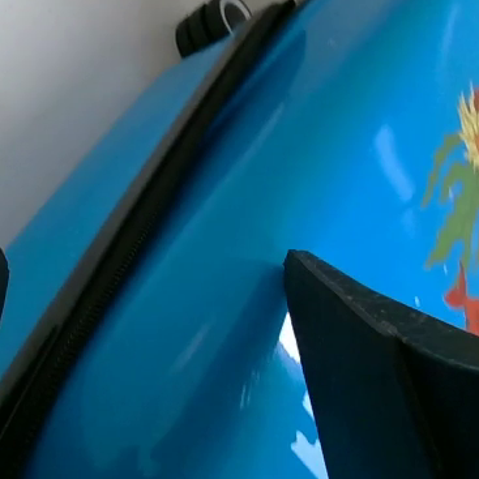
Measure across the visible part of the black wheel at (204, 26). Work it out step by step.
True size ~ 6.3 cm
Opposite edges: (177, 46), (241, 1)
Apparent size = sqrt((241 - 177)**2 + (46 - 1)**2) = 78 px
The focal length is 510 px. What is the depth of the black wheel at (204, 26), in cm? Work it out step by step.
Distance = focal length * true size / apparent size = 510 * 6.3 / 78 = 41.2 cm
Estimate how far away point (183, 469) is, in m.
0.12
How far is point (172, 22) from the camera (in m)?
0.43
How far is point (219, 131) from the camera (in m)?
0.19
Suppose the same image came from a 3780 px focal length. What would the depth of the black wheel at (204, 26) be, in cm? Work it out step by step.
Distance = focal length * true size / apparent size = 3780 * 6.3 / 78 = 305.3 cm
